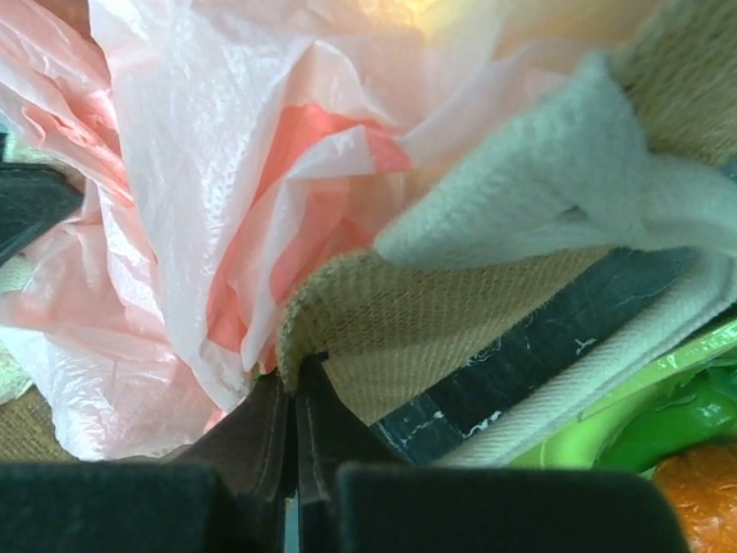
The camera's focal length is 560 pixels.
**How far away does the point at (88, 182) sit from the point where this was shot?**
141 mm

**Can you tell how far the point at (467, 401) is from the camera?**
430 mm

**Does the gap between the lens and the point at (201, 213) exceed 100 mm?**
yes

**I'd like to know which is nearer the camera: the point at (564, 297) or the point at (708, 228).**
the point at (708, 228)

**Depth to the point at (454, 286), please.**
126 mm

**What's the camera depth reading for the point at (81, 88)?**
131 mm

